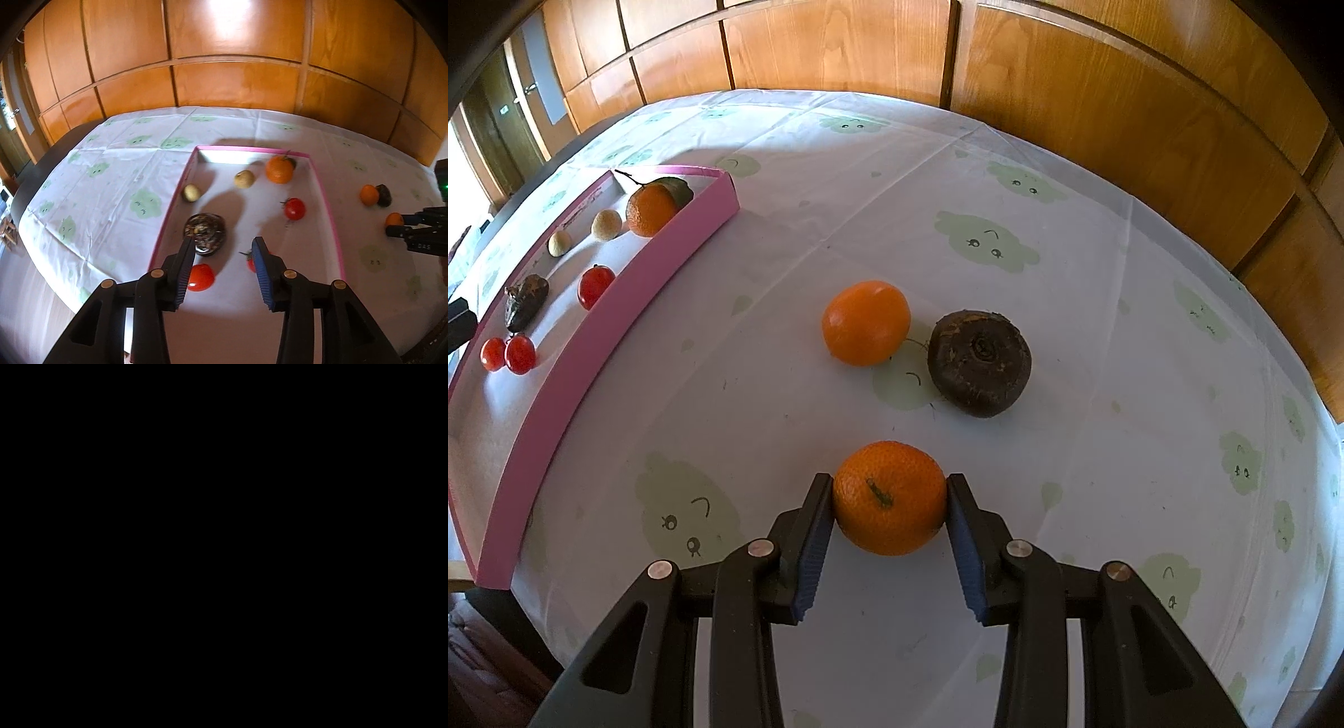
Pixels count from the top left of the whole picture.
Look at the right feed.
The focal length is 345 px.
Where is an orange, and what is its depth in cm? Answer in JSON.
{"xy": [891, 505], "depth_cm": 10.2}
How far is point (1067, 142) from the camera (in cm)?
25.1
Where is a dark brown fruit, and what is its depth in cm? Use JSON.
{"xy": [980, 371], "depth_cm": 13.2}
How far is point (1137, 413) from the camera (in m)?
0.151
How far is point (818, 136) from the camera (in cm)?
24.0
